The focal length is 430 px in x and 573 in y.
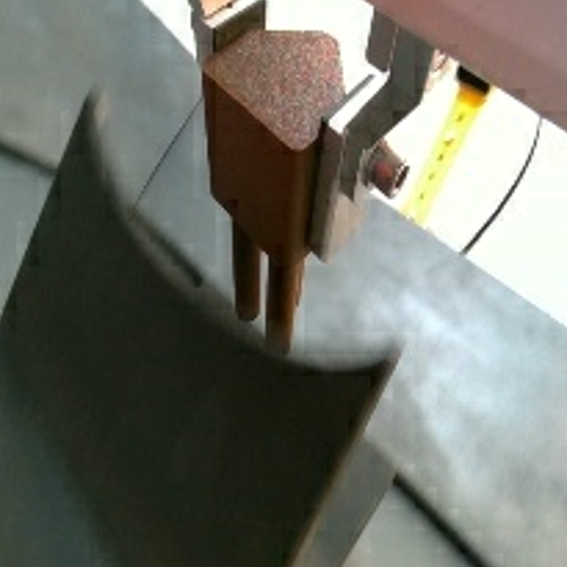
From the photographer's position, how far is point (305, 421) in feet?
0.312

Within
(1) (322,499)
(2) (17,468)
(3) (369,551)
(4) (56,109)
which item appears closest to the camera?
(1) (322,499)

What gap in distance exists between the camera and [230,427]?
0.336ft

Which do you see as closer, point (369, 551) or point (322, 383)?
point (322, 383)

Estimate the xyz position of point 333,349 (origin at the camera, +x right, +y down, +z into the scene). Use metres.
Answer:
(0.039, 0.040, 0.350)

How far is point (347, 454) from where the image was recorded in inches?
3.59

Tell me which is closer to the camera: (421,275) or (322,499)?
(322,499)

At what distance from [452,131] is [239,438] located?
47.9 centimetres

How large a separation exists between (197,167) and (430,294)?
0.264 m

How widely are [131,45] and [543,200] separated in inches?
19.00

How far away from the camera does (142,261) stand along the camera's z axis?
12.1 cm

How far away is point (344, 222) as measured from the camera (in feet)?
0.393

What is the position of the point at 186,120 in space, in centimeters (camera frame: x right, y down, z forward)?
(-12.2, -15.5, 53.6)

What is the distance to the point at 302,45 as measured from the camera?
0.423 ft

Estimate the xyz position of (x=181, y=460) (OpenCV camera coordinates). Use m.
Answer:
(-0.026, 0.033, 0.108)

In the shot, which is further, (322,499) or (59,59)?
(59,59)

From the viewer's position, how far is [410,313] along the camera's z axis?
378 millimetres

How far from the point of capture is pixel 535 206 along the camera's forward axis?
0.515 meters

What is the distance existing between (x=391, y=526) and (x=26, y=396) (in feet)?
0.641

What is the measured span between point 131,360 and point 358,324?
270mm

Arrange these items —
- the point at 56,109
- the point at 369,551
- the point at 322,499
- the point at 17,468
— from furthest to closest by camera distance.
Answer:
1. the point at 56,109
2. the point at 369,551
3. the point at 17,468
4. the point at 322,499

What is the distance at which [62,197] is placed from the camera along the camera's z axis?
141 mm

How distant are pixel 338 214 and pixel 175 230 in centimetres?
33.0
